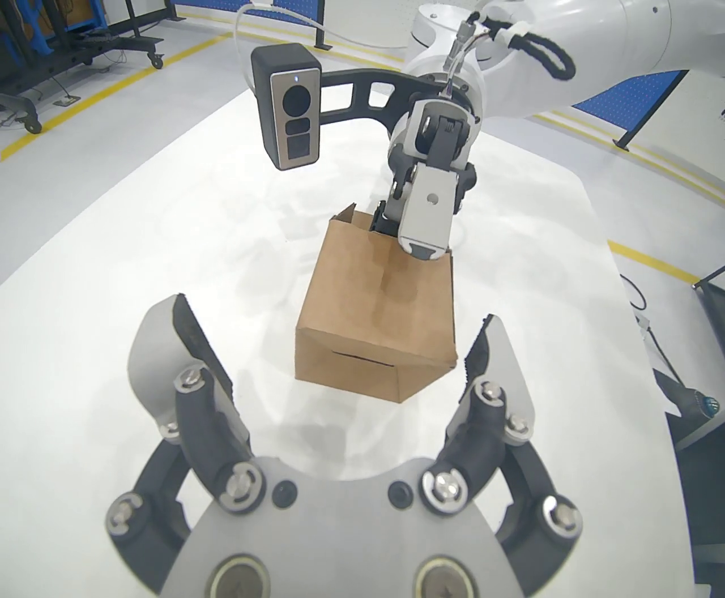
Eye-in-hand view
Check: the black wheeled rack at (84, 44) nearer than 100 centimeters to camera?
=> No
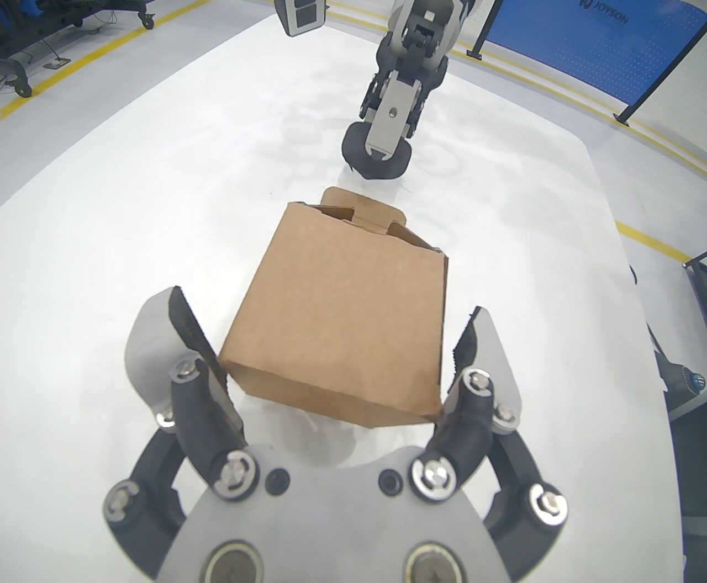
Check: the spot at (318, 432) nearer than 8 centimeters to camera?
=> No
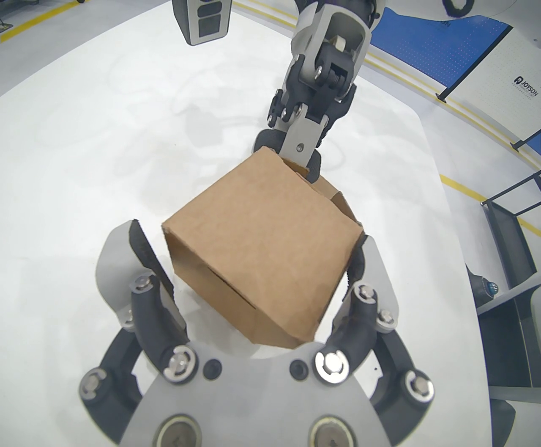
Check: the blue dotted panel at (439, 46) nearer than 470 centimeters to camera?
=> Yes
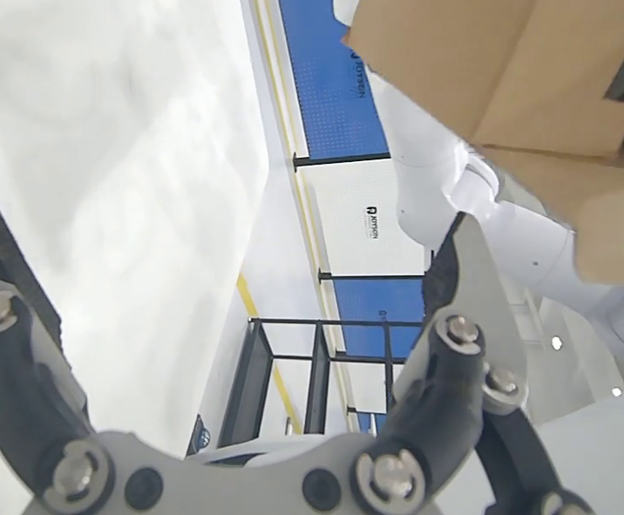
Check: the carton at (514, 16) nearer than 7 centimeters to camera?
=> No
